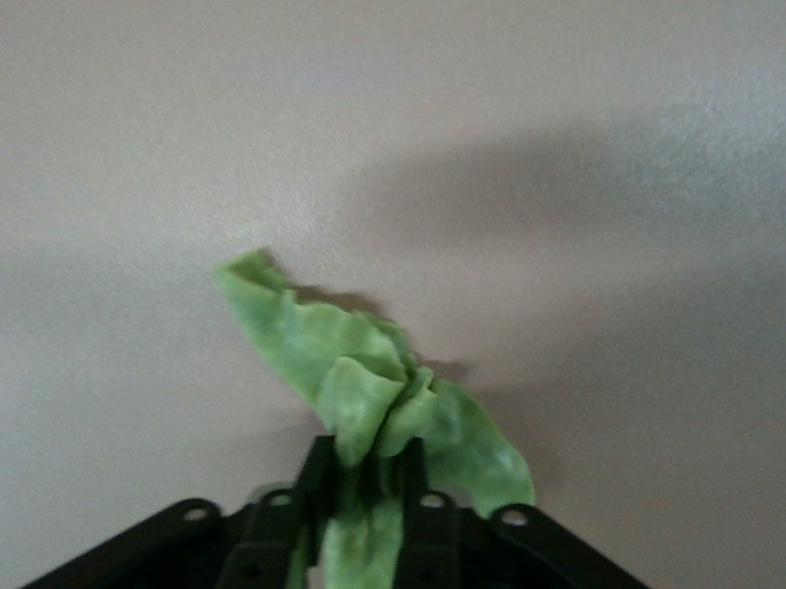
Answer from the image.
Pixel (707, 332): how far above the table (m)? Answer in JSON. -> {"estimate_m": 0.000}
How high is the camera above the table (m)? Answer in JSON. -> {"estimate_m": 0.152}
